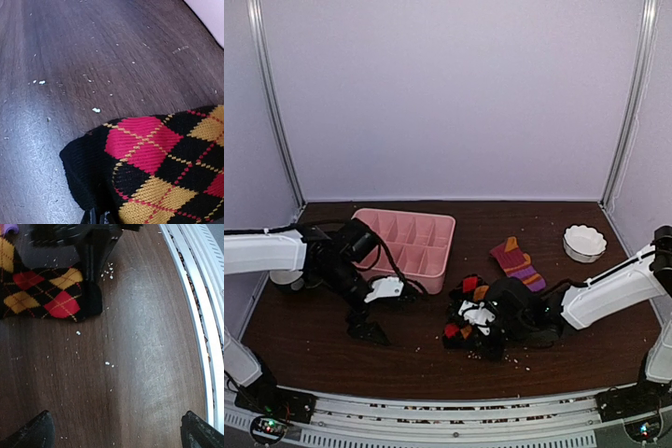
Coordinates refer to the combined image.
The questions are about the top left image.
Question: Figure out whether the diamond sock @ (160, 170) lies left or right of the hand.
Answer: Easy: right.

Question: Point the gripper at the diamond sock @ (160, 170): going by the camera picture, up or down?
Answer: Up, toward the diamond sock @ (160, 170).

